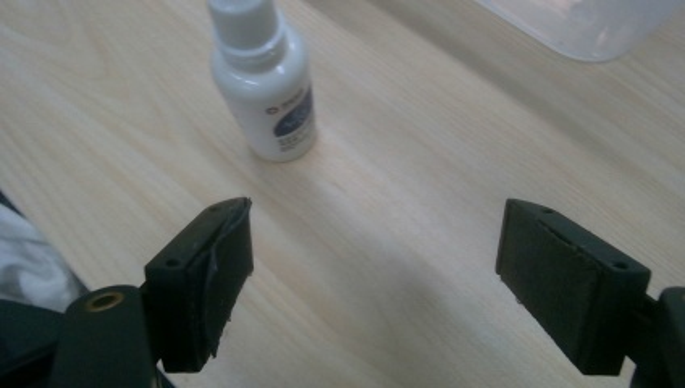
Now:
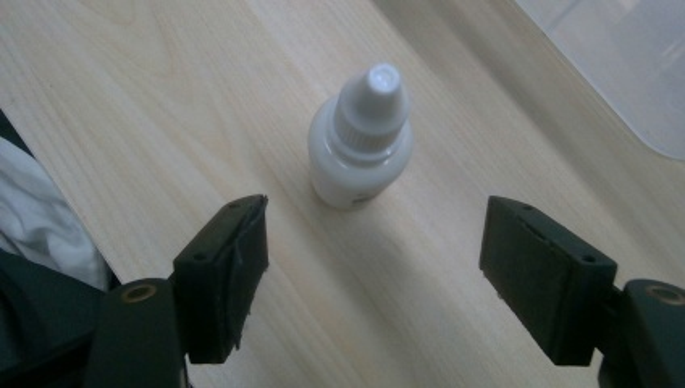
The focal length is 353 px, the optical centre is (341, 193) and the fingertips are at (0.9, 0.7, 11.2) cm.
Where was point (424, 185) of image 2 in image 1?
[357, 128]
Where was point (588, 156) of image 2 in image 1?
[513, 73]
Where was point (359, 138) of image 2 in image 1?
[233, 26]
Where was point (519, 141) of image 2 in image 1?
[441, 73]
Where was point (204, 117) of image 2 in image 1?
[140, 105]
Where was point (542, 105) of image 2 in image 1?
[456, 39]
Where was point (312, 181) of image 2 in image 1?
[249, 143]
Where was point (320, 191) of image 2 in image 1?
[256, 147]
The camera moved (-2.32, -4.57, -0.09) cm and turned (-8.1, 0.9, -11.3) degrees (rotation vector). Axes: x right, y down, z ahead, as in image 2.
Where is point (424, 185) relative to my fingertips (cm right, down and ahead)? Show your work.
In image 1: (357, 128)
Lens distortion: small
Without the rotation = (357, 128) rotated by (8.1, -0.9, 11.3) degrees = (370, 79)
Disparity in y = 79 - 185 = -106 px
Pixels from centre = 79 - 193 = -114 px
Depth = (focal length * move down - pixels from centre * move ahead) / disparity = (353 * (-4.57) - (-114) * (-0.09)) / (-106) = (-1613.21 - 10.26) / (-106) = -1623.47 / (-106) = 15.3 cm
Right of the camera = (x - centre x) * depth / focal length = (424 - 341) * 15.3 / 353 = 3.6 cm
Down from the camera = (y - centre y) * depth / focal length = (185 - 193) * 15.3 / 353 = -0.3 cm
From the fingertips = (right, down, depth) - fingertips = (3.6, -0.3, 15.3) - (0.9, 0.7, 11.2) = (2.7, -1.0, 4.1) cm
Is that point where the fingertips would close? no
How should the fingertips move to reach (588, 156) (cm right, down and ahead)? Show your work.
In image 1: (513, 73)
Lens distortion: small
Without the rotation = (513, 73) rotated by (8.1, -0.9, 11.3) degrees = (541, 54)
Disparity in y = 54 - 156 = -102 px
Pixels from centre = 54 - 193 = -139 px
Depth = (focal length * move down - pixels from centre * move ahead) / disparity = (353 * (-4.57) - (-139) * (-0.09)) / (-102) = (-1613.21 - 12.51) / (-102) = -1625.72 / (-102) = 15.9 cm
Right of the camera ~ 11.3 cm
Down from the camera ~ -1.7 cm
From the fingertips = (right, down, depth) - fingertips = (11.3, -1.7, 15.9) - (0.9, 0.7, 11.2) = (10.4, -2.4, 4.7) cm
Is that point where the fingertips would close? no
